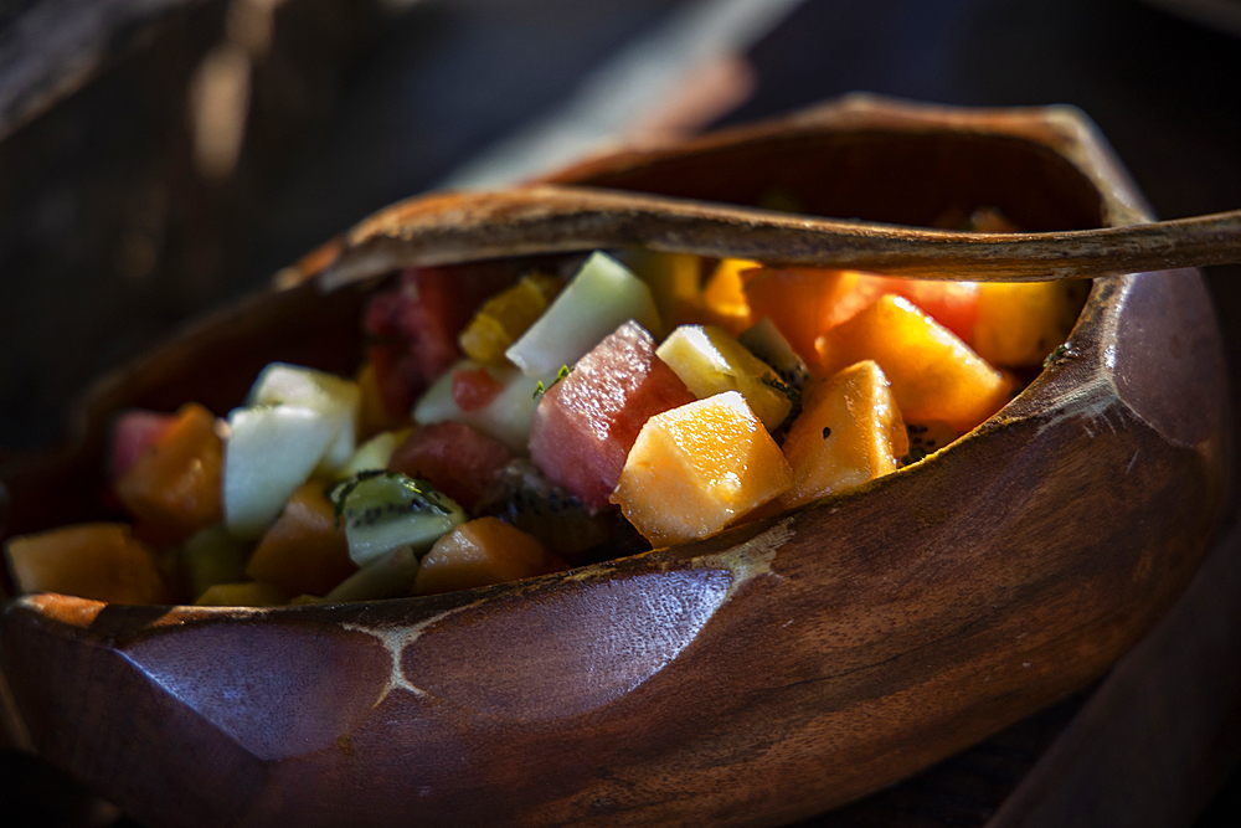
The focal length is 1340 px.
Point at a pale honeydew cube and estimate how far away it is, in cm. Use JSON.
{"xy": [583, 317], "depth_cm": 21.3}
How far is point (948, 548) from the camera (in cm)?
17.3
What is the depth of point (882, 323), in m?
0.197
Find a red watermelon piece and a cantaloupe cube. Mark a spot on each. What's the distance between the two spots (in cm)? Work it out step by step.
Red watermelon piece: at (602, 412), depth ≈ 19.4 cm
Cantaloupe cube: at (917, 364), depth ≈ 19.4 cm
Difference across the image ≈ 4.6 cm
Depth difference = 19.4 - 19.4 = 0.0 cm
Straight-line distance = √(difference across the image² + depth difference²) = √(4.6² + 0.0²) = 4.6 cm
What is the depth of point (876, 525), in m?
0.172
